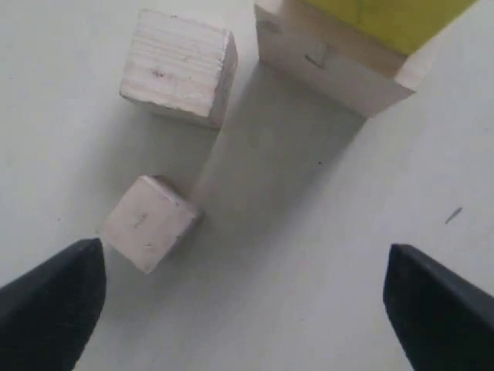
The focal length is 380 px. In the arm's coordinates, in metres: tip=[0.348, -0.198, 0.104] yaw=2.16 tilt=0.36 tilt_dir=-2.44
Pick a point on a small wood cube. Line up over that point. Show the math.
Small wood cube: pixel (181, 66)
Where the gripper would land: (256, 218)
Gap right in the picture: about -0.039 m
Gap up in the picture: about 0.085 m
Picture right, in the arm's axes = (cos(yaw), sin(yaw)) = (cos(2.16), sin(2.16)) = (-0.556, 0.831)
Picture up, in the arm's axes = (-sin(yaw), cos(yaw)) = (-0.831, -0.556)
Move = gap right * picture right + gap up * picture up = -0.039 * (-0.556, 0.831) + 0.085 * (-0.831, -0.556) = (-0.049, -0.080) m
New position = tip + move = (0.348, -0.198) + (-0.049, -0.080) = (0.299, -0.278) m
Length of the move = sqrt((-0.049)^2 + (-0.080)^2) = 0.094 m
Lined up to begin with (within 0.02 m)? 0.094 >= 0.02, so no
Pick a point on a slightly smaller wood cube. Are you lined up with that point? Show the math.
Slightly smaller wood cube: pixel (150, 220)
Where the gripper would land: (256, 218)
Gap right in the picture: about -0.057 m
Gap up in the picture: about 0.002 m
Picture right, in the arm's axes = (cos(yaw), sin(yaw)) = (cos(2.16), sin(2.16)) = (-0.556, 0.831)
Picture up, in the arm's axes = (-sin(yaw), cos(yaw)) = (-0.831, -0.556)
Move = gap right * picture right + gap up * picture up = -0.057 * (-0.556, 0.831) + 0.002 * (-0.831, -0.556) = (0.030, -0.048) m
New position = tip + move = (0.348, -0.198) + (0.030, -0.048) = (0.378, -0.246) m
Length of the move = sqrt(0.030^2 + (-0.048)^2) = 0.057 m
Lined up (within 0.02 m)? 0.057 >= 0.02, so no
